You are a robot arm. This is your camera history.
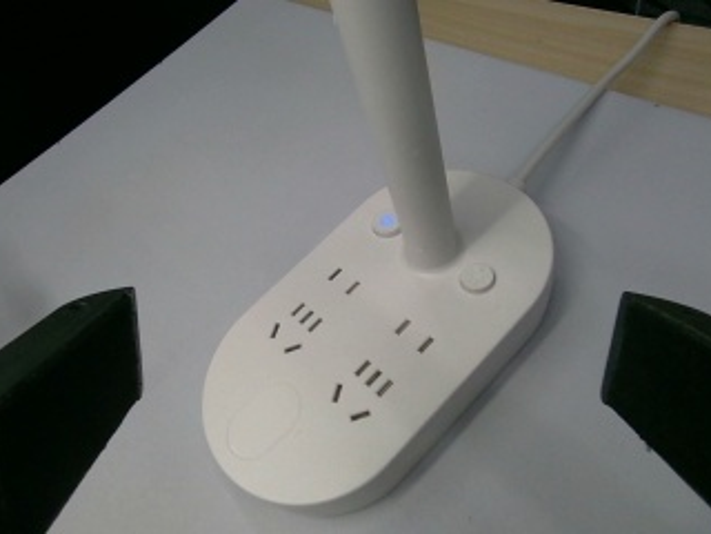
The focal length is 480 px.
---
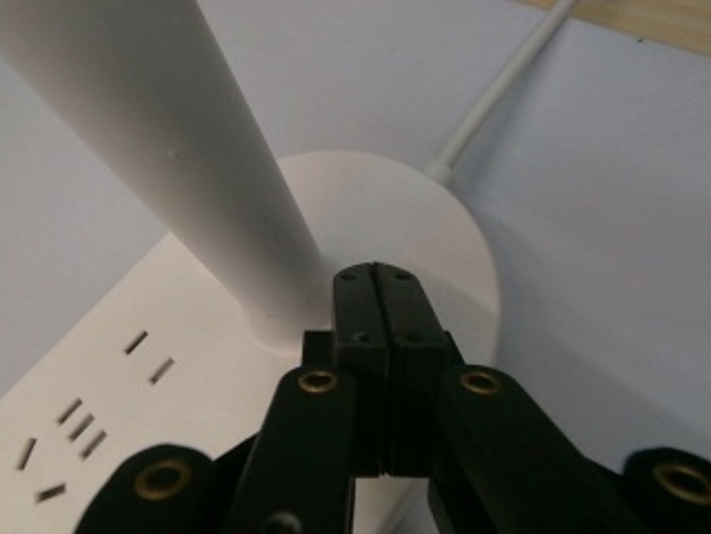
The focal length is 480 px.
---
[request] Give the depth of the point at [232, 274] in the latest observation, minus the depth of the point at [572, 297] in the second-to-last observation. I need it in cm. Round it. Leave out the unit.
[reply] -13
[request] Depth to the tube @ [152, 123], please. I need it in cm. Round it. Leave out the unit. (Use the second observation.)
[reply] 6
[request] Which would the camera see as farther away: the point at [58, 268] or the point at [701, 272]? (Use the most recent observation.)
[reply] point at [58, 268]
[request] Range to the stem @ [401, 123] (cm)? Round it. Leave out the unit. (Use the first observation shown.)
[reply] 15
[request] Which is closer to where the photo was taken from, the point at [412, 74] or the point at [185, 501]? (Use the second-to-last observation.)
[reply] point at [412, 74]
